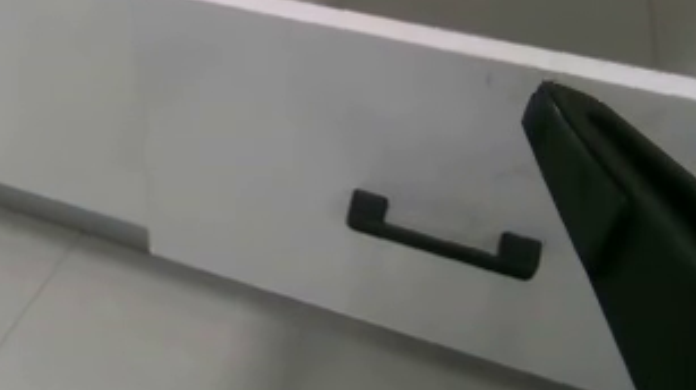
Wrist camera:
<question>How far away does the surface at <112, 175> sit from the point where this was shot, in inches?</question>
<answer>30.1 in</answer>
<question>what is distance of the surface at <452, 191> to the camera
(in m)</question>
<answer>0.411 m</answer>
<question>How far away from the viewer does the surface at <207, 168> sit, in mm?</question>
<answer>441 mm</answer>
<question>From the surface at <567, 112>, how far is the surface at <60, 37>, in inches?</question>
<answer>24.4 in</answer>
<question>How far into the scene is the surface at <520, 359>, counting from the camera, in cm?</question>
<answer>48.8 cm</answer>
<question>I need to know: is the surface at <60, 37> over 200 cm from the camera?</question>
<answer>nope</answer>
